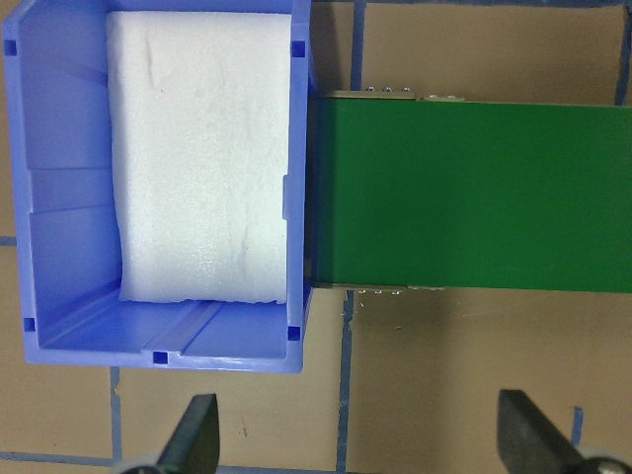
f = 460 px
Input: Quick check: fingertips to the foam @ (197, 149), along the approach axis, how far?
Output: about 25.5cm
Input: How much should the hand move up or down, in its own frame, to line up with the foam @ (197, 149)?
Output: 11.0cm up
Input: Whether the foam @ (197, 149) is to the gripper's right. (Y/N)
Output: N
